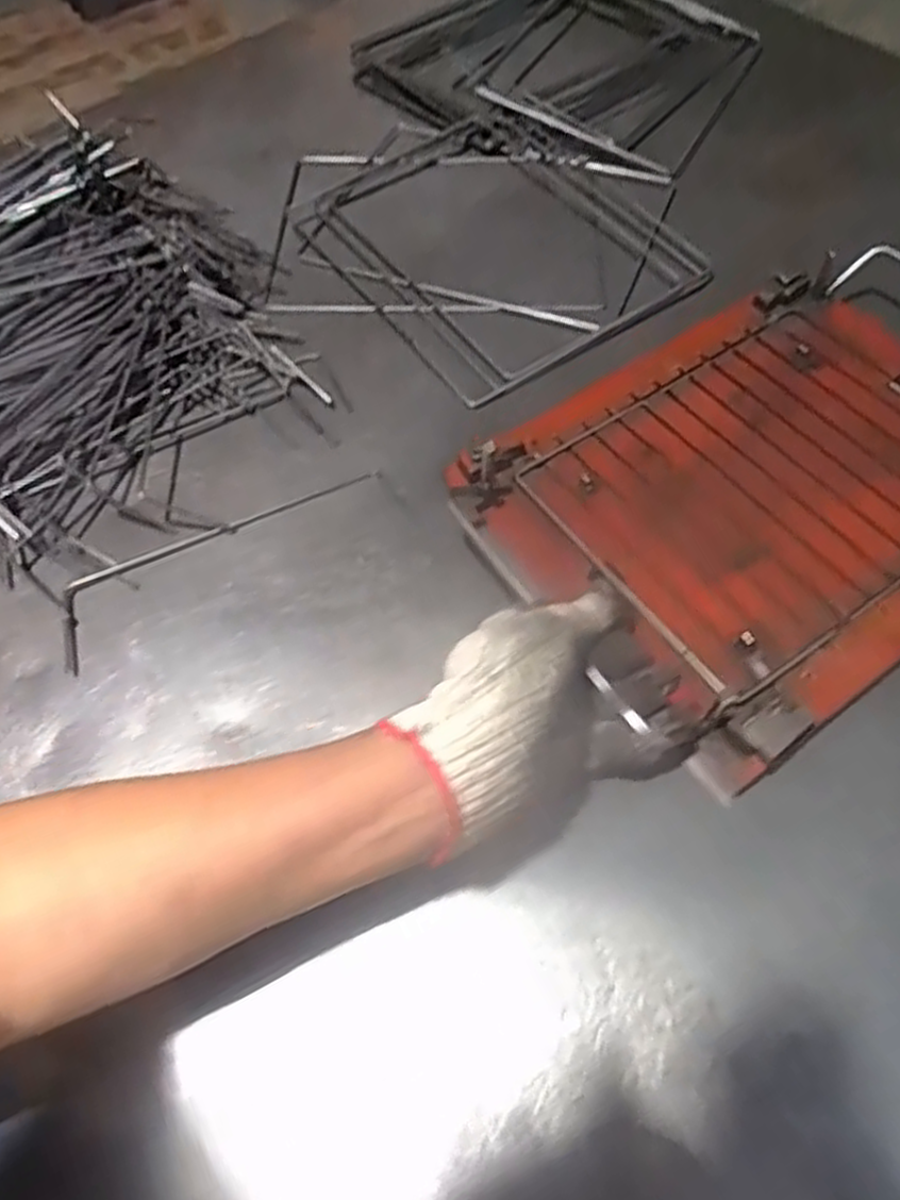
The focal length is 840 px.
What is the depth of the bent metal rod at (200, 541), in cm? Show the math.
Endpoints: (69, 673), (376, 472)
Real size: about 21.8 cm
Size in pixels = sqrt((376 - 69)^2 + (673 - 472)^2) = 367 px
Depth = focal length * real size / size in pixels = 840 * 21.8 / 367 = 49.9 cm
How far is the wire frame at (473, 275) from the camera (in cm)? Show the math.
Endpoints: (307, 312), (665, 164)
Real size: about 29.0 cm
Size in pixels = sqrt((665 - 307)^2 + (312 - 164)^2) = 387 px
Depth = focal length * real size / size in pixels = 840 * 29.0 / 387 = 62.9 cm
